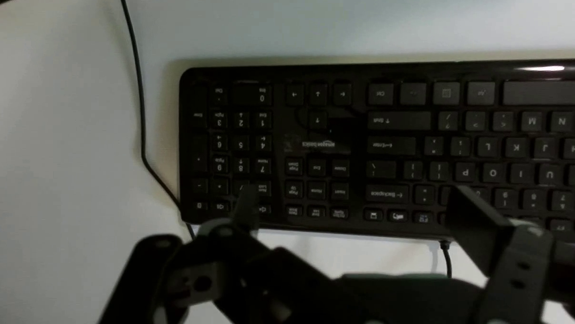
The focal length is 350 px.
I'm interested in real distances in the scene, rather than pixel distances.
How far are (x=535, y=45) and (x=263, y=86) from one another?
0.207 meters

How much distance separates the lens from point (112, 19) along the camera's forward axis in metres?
0.319

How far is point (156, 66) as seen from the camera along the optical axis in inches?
12.54

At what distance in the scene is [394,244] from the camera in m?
0.306

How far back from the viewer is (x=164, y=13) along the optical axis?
30.8 centimetres

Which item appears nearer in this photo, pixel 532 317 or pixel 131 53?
pixel 532 317

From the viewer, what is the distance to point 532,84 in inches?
9.94

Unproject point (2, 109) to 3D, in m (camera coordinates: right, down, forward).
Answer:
(-0.293, -0.054, 0.358)

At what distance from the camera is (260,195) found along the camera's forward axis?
296mm

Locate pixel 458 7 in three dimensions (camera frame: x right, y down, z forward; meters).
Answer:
(0.130, -0.117, 0.267)

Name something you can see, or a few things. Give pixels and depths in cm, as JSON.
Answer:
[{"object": "keyboard", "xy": [327, 152], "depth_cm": 28.4}]

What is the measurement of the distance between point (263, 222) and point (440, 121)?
0.535ft

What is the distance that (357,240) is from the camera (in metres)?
0.312

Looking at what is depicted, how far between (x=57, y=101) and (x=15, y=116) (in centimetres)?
5.5

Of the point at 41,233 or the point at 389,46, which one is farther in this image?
the point at 41,233

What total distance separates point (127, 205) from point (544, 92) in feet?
1.210

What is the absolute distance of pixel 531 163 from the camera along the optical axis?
0.260 metres

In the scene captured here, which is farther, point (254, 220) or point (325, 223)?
point (325, 223)
